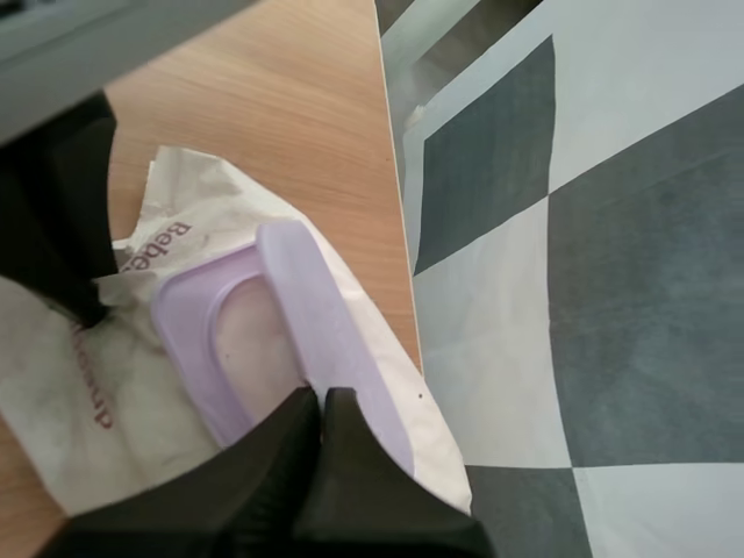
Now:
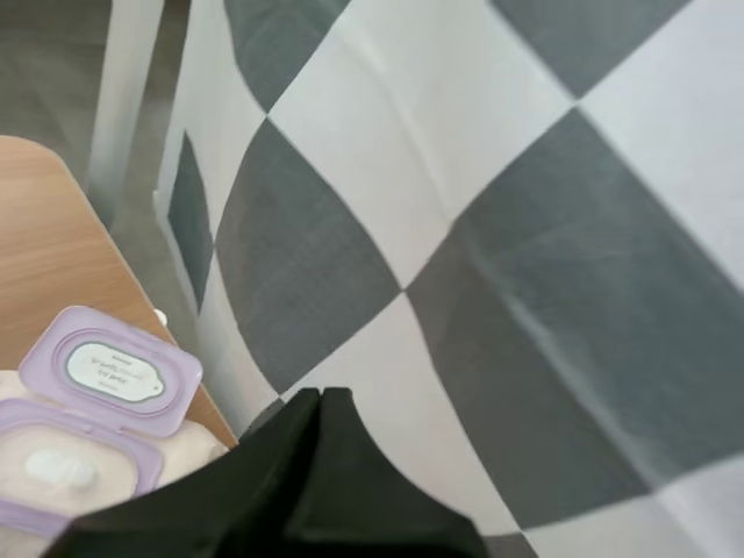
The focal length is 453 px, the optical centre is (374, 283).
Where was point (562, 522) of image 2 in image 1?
out of view
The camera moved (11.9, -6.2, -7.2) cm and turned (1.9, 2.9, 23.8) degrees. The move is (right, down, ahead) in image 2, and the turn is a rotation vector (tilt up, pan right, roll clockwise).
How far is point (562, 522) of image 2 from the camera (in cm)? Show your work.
In image 1: out of view, so can't triangulate
Depth ≈ 20.1 cm
